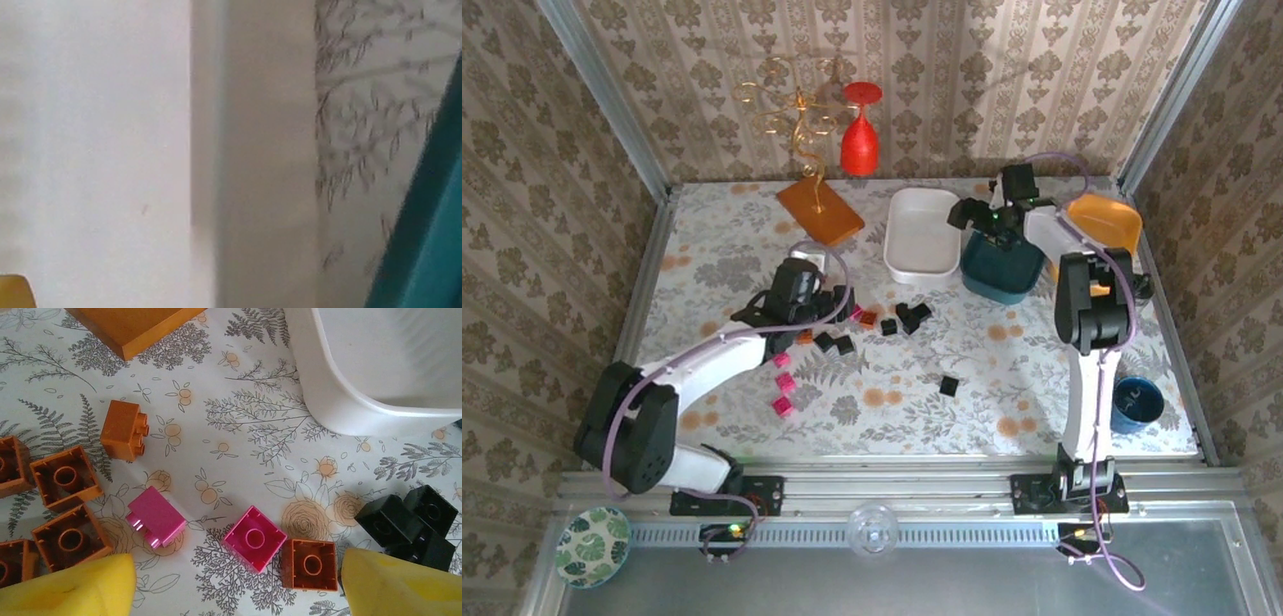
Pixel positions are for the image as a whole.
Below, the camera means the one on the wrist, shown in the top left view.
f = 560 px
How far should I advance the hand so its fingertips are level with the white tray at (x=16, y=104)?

14.2 cm

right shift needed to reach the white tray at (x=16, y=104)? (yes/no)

no

